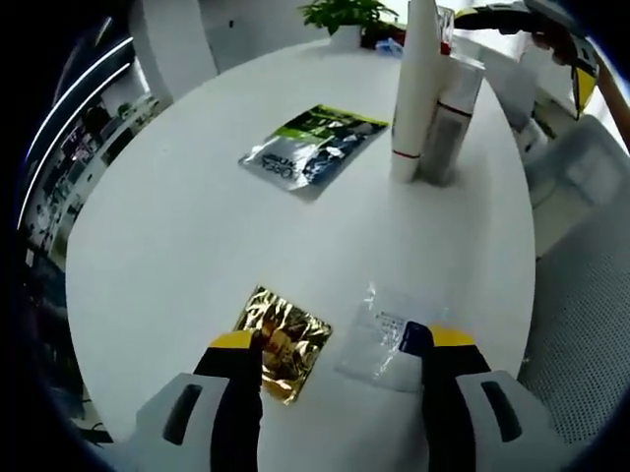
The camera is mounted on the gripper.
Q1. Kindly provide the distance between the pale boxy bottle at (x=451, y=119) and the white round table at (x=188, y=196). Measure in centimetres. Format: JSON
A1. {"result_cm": 27.7}

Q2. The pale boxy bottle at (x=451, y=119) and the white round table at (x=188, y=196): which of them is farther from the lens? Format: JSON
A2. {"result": "white round table"}

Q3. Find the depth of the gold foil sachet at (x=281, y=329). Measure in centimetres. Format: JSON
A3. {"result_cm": 12.9}

